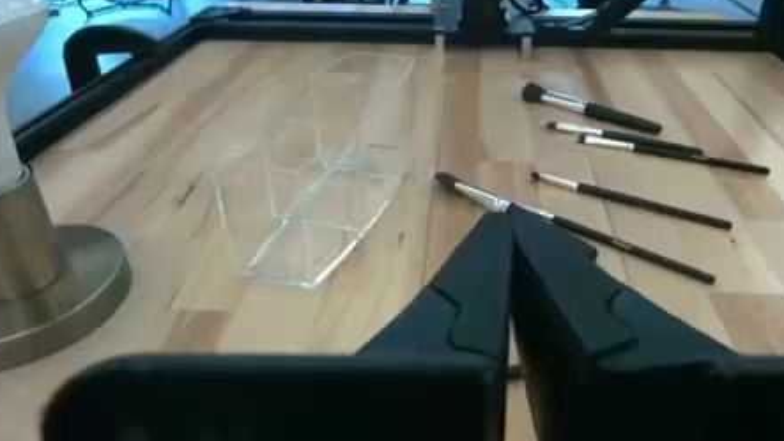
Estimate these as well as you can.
Where does the brushes located at (653,147) sit laterally compared with the fingertips? No need to be exact. Say it as you would aloud. -> Right: one hundred forty-nine millimetres.
How far forward must the end effector still travel before its fingertips come level with the brushes located at (653,147)? No need to be exact. Say it as you would aloud. -> Three hundred forty-six millimetres.
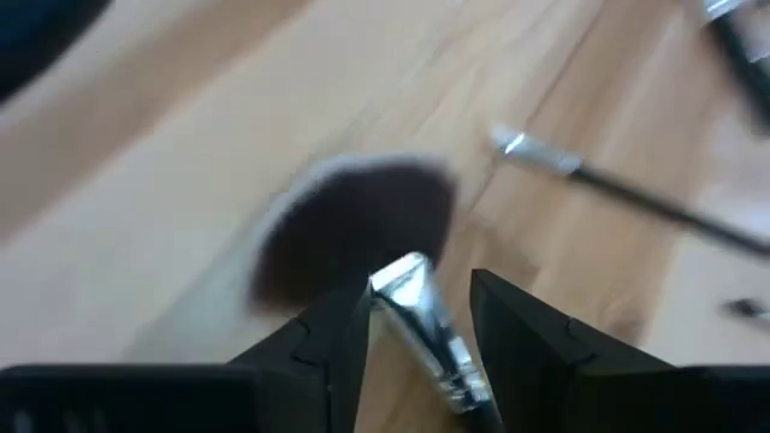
Where does the fan brush located at (350,229) sit laterally compared with the fingertips? No need to be exact. Say it as you would aloud. -> Left: twenty-three millimetres.
How far forward must the end effector still travel before its fingertips come level with the fan brush located at (350,229)? No need to be exact. Say it as you would aloud. -> Twenty-eight millimetres.
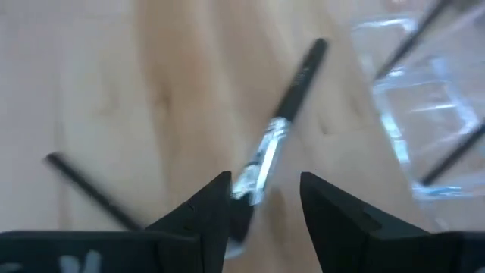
Where does the makeup brush located at (282,125) sit laterally compared with the fingertips? No need to be exact. Say it as you would aloud. -> Right: eleven millimetres.
How far forward must the end effector still travel before its fingertips come level with the makeup brush located at (282,125)? No need to be exact. Say it as you would aloud. -> Thirty-six millimetres.
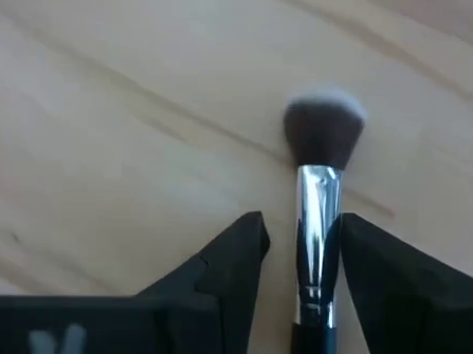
Where does the brush located at (321,174) sit laterally compared with the fingertips? No need to be exact. Say it as you would aloud. -> Right: five millimetres.
